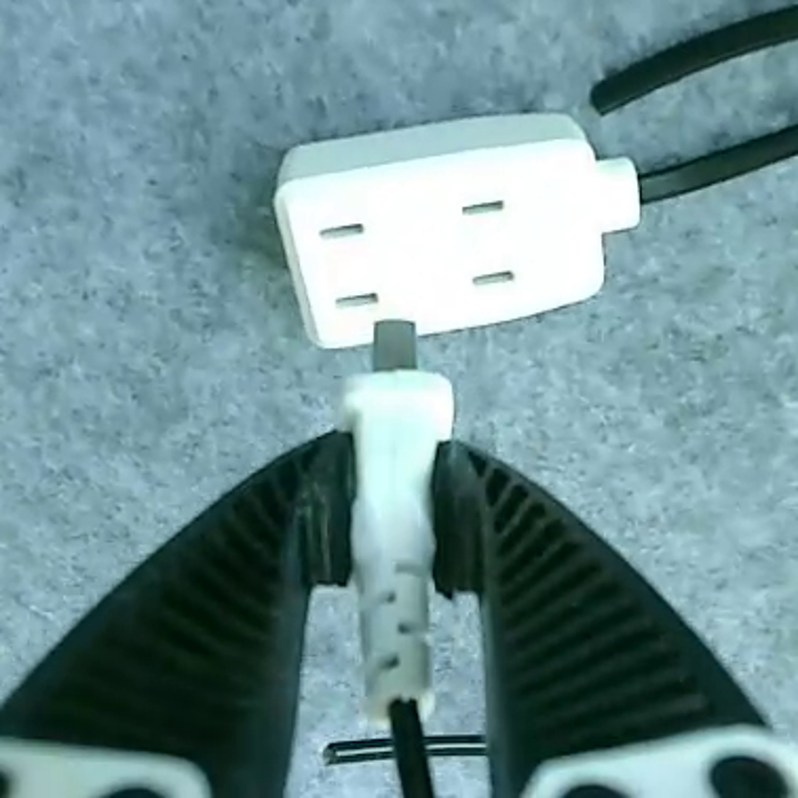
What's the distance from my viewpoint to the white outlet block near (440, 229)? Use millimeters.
About 147 mm.
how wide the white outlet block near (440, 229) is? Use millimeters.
About 34 mm.
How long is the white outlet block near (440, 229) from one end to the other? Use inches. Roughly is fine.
About 2 in.
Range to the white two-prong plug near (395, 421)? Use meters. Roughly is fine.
About 0.13 m.
